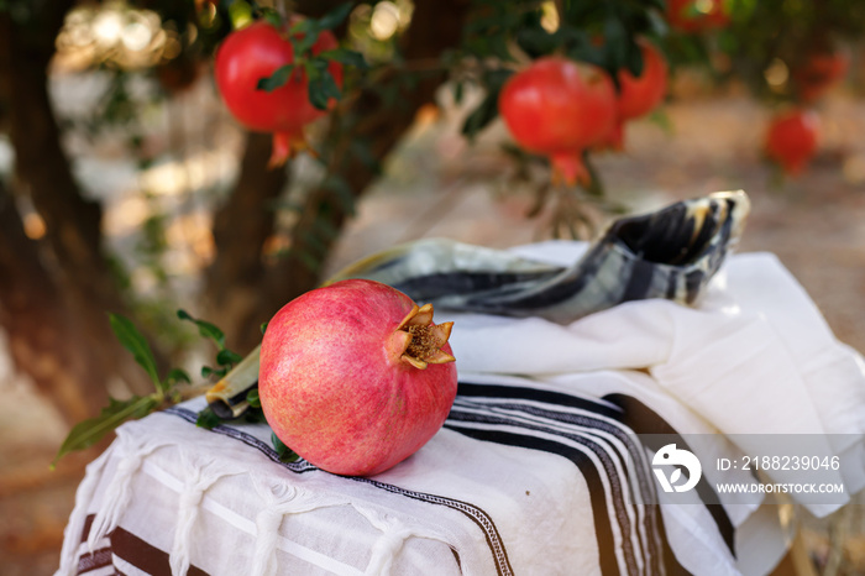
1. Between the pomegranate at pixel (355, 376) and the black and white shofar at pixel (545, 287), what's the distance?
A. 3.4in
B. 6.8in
B
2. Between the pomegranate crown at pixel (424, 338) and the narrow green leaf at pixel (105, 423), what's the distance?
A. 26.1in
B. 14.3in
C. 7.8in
C
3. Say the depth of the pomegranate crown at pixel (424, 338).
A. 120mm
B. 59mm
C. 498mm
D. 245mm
C
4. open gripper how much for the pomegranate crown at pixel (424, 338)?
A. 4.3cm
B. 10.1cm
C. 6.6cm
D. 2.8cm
D
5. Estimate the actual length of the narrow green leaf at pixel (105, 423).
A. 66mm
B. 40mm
A
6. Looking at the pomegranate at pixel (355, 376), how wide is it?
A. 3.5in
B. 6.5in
A
